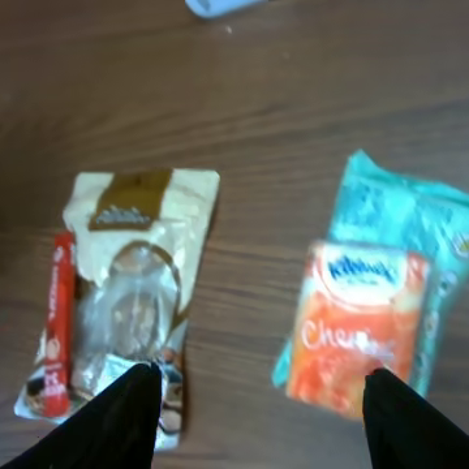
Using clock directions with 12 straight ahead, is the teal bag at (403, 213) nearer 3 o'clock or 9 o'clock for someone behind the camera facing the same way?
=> 3 o'clock
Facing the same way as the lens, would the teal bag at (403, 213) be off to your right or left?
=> right
